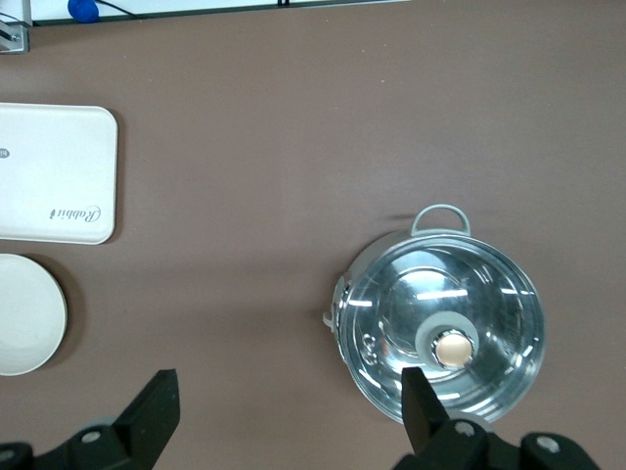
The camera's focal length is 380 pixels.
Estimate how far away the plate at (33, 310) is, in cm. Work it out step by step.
Real size ≈ 17.8 cm
Opposite edges: (33, 261), (33, 369)
Size in pixels = 369 - 261 = 108 px
Depth = focal length · real size / size in pixels = 380 · 17.8 / 108 = 62.6 cm
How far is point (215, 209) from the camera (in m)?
0.60
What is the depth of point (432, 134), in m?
0.58
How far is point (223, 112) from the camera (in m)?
0.60
